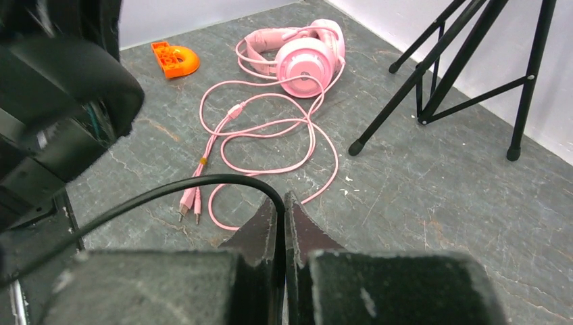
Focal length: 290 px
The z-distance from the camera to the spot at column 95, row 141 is 8 inches.
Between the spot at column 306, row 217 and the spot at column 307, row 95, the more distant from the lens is the spot at column 307, row 95.
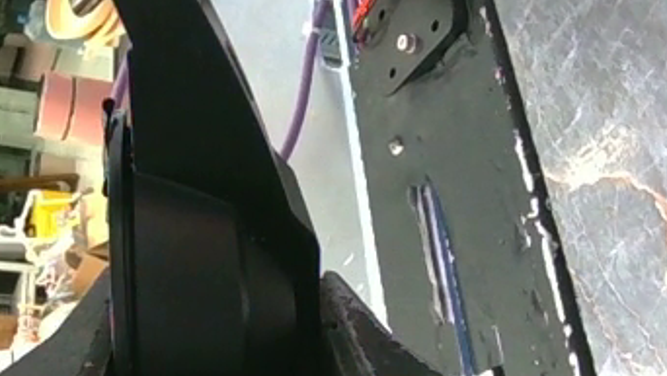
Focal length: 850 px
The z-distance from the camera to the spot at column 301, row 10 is 23 inches.
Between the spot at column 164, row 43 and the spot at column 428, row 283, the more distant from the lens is the spot at column 428, row 283.
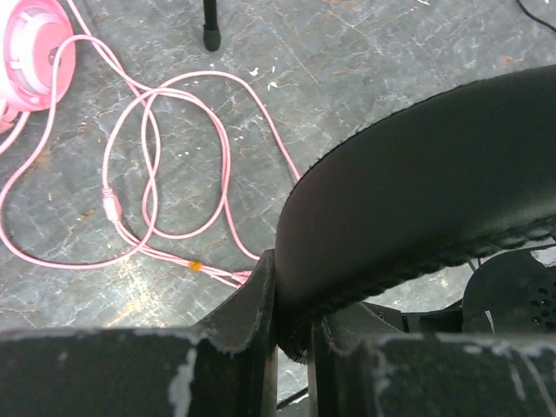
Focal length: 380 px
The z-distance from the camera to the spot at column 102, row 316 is 15 inches.
